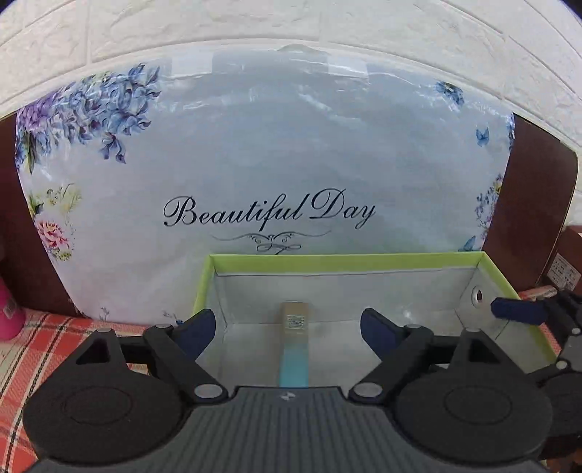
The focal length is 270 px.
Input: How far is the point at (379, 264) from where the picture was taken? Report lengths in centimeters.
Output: Close to 22.9 centimeters.
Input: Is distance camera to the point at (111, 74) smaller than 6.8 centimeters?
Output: no
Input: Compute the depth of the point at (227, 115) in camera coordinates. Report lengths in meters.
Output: Somewhere near 0.165 meters.
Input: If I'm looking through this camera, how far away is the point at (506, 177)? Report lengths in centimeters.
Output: I'd say 20.7 centimeters.
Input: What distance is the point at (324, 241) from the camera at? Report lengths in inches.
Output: I'd say 8.9 inches.
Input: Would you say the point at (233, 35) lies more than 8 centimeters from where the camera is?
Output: yes
